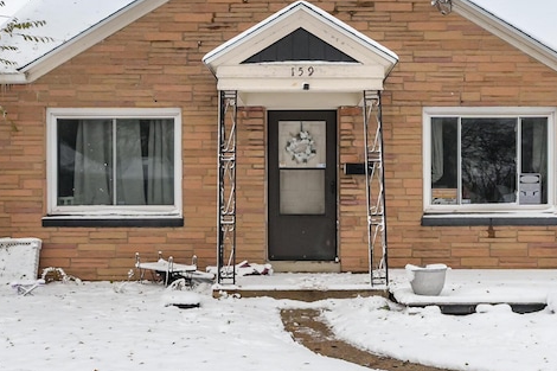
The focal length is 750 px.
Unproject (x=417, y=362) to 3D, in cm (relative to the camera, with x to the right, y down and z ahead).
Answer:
(120, 152, 652)

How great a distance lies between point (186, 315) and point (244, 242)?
2355 millimetres

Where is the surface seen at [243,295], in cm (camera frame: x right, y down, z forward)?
(-42, 132, 915)

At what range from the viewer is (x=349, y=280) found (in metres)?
9.68

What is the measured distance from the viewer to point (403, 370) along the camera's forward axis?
20.4ft

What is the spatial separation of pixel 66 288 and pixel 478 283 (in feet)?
17.2

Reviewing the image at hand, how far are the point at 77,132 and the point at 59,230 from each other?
4.47 ft

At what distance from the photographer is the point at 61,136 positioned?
409 inches

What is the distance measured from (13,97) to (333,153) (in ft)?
14.5

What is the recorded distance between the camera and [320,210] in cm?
1044

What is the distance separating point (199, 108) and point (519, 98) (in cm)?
440

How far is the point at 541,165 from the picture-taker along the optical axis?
10.3 m

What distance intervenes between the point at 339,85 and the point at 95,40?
3.50m

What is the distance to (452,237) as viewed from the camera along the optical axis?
10.2 m

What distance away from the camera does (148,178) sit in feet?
34.1

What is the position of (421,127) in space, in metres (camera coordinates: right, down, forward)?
(1.96, -0.80, 10.14)

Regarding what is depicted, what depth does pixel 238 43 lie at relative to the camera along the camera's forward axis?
29.6 feet

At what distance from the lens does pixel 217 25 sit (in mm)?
10212
